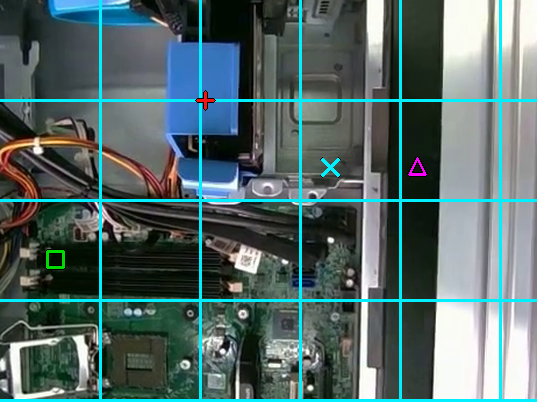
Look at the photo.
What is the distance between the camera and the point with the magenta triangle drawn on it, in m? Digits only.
0.169
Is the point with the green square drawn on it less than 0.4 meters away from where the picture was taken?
yes
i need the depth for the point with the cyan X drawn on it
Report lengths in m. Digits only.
0.339
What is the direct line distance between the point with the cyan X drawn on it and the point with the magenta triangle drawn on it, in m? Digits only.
0.171
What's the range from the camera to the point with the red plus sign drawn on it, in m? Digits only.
0.119
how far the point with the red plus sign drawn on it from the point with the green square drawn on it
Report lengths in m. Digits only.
0.264
